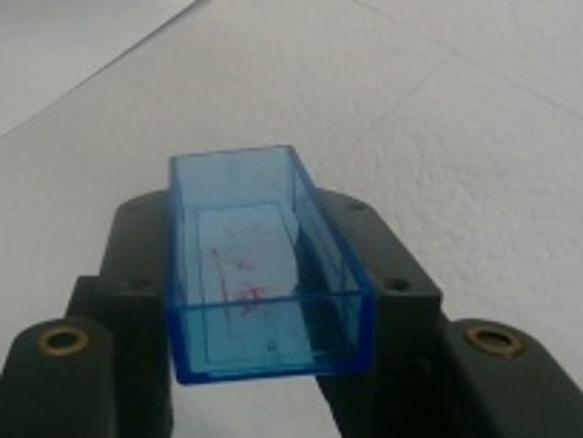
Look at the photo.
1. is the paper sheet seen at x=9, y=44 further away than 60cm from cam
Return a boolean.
false
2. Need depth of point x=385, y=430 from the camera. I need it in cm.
8.0cm from the camera.
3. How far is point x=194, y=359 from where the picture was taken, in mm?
Roughly 75mm from the viewpoint.
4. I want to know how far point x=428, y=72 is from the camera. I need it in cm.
Approximately 24.2cm.
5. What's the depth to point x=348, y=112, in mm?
I'd say 232mm.
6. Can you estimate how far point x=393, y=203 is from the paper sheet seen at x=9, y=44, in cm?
17.7cm
